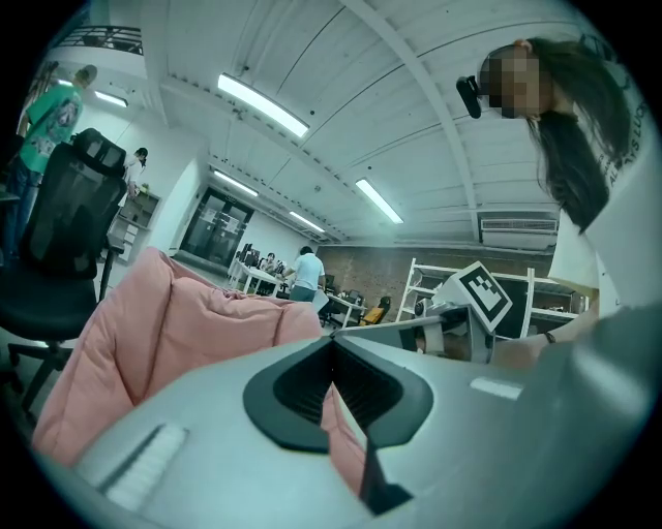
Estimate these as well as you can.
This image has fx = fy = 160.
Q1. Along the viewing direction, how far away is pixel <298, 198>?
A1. Maybe 3.94 metres.

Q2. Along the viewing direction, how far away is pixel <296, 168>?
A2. Maybe 2.77 metres.

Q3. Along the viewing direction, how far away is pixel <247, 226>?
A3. Maybe 4.56 metres.

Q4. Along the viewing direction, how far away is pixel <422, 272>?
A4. Maybe 2.95 metres.

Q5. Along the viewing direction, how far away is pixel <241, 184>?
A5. Maybe 3.19 metres.

